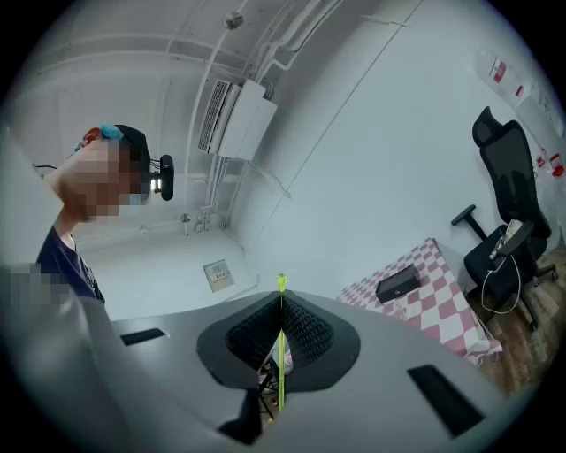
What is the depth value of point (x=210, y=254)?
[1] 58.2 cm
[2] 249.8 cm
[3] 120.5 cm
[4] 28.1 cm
[2] 249.8 cm
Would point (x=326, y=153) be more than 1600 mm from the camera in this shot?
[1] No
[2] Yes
[1] No
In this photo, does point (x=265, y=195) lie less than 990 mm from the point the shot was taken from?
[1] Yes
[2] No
[2] No
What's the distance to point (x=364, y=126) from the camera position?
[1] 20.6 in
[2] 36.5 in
[2] 36.5 in
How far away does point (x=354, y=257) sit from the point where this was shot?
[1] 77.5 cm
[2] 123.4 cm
[2] 123.4 cm
